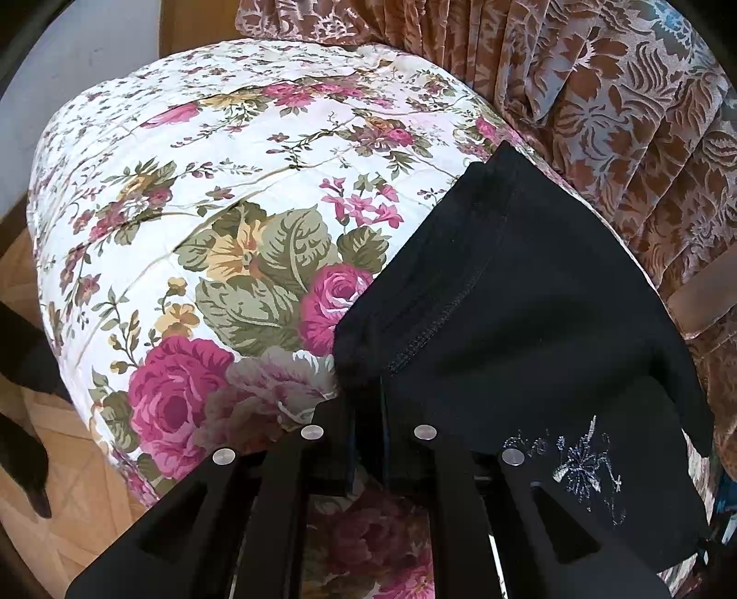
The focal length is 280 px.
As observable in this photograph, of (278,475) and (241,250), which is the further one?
(241,250)

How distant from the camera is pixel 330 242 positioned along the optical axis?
0.156 meters

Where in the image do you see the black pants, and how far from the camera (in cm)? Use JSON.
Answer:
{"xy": [498, 295], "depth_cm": 15.9}

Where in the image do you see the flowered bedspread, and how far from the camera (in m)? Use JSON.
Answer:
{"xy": [221, 184], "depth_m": 0.149}

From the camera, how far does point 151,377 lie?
93 millimetres

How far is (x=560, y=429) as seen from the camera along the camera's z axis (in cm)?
12.8

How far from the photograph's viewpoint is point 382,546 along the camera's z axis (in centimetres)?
9.0

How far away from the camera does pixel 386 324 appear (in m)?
0.137

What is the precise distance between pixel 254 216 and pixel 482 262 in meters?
0.142

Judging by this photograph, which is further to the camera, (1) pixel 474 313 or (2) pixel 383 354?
(1) pixel 474 313

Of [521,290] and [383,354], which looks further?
[521,290]

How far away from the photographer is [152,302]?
10.6 cm

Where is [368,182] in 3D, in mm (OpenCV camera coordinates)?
(0, -93, 197)

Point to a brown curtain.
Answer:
(622, 115)

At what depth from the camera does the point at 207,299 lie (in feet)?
0.384

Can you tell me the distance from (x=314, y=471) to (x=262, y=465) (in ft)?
0.051

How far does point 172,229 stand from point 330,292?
96mm

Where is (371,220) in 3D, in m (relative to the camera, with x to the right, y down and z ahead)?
(0.001, -0.057, 0.177)

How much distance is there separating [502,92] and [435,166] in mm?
291

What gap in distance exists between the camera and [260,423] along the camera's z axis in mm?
104

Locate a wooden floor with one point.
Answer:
(60,461)
